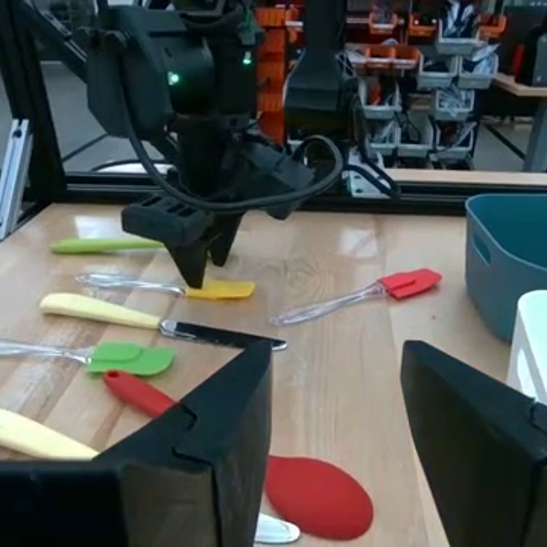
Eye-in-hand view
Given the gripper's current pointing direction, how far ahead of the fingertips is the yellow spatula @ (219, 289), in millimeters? It's 322 mm.
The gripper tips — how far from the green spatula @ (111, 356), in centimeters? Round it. About 30 cm straight-line.
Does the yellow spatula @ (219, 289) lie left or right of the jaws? Should be left.
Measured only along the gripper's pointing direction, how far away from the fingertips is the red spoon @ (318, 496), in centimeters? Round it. Close to 11 cm.
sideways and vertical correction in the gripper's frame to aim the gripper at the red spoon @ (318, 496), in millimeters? Go 6 mm right and 153 mm down.
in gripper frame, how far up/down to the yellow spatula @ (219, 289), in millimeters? Move 117 mm down.
